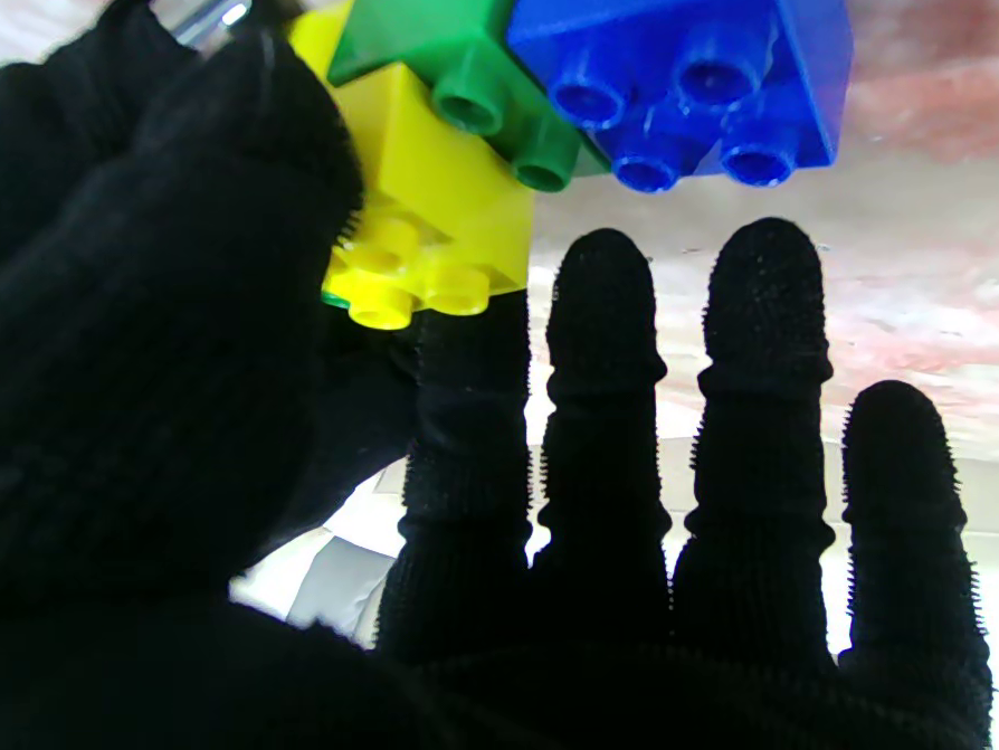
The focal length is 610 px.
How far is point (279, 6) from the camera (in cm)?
10.2
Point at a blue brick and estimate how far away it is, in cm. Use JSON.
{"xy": [683, 41], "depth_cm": 6.6}
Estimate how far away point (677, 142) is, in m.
0.086
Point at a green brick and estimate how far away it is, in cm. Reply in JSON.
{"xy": [429, 16], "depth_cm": 8.0}
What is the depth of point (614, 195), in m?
0.148
